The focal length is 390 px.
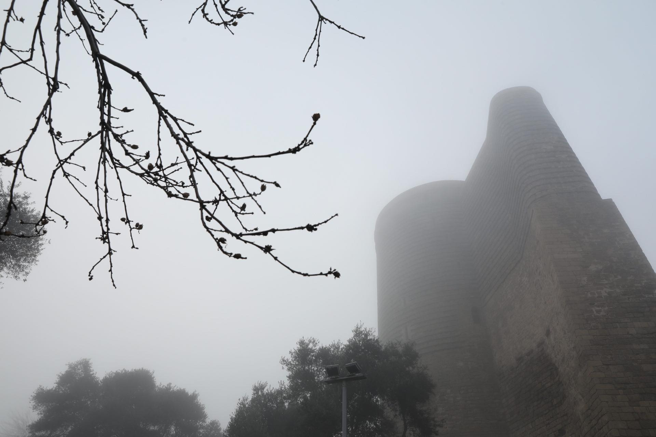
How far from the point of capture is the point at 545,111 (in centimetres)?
1546

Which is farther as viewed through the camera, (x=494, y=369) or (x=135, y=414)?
(x=135, y=414)

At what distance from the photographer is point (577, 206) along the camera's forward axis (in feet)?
40.6

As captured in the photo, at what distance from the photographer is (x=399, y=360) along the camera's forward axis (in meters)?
15.0

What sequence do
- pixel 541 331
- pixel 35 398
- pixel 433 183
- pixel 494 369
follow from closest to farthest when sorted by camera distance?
1. pixel 541 331
2. pixel 494 369
3. pixel 433 183
4. pixel 35 398

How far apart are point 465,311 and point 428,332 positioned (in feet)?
6.25

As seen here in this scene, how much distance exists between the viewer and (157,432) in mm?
25438

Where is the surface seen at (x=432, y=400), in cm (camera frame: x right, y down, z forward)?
(433, 758, 1605)

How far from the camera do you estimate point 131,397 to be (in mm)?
26109

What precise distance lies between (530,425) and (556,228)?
661 cm

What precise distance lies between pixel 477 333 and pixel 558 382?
574cm

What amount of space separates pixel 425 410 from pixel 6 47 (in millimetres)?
15385

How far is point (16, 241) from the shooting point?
47.4 ft

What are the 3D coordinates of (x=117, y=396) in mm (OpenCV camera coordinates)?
(-13936, 11808, 25562)

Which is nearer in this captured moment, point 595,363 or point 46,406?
point 595,363

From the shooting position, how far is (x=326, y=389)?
46.8ft

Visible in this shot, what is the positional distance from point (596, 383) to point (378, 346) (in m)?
7.78

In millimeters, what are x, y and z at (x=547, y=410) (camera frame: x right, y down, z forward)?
(6693, 5861, 11742)

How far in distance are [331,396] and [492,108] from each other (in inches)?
535

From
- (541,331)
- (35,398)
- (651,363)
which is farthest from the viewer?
(35,398)

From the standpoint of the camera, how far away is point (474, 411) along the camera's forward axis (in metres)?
15.3

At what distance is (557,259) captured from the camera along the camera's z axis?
11336mm
